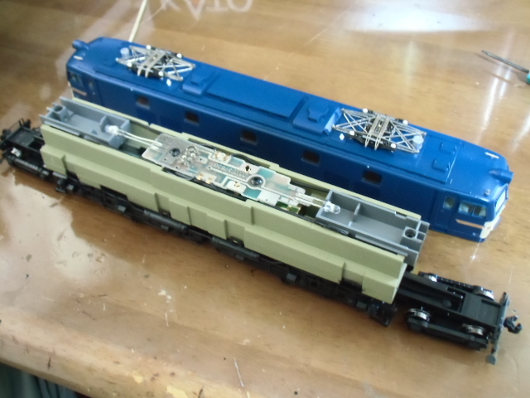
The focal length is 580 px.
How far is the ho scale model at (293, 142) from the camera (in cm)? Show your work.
Edges: (70, 57), (505, 204)
True span ≈ 22.8 cm
Span in the image = √((505 - 70)² + (204 - 57)²) = 459 px
Distance from the camera = focal length · true span / span in the image = 580 · 22.8 / 459 = 28.8 cm
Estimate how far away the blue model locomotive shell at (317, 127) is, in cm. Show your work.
Edges: (73, 46), (504, 205)
True span ≈ 22.8 cm
Span in the image = √((504 - 73)² + (205 - 46)²) = 459 px
Distance from the camera = focal length · true span / span in the image = 580 · 22.8 / 459 = 28.8 cm
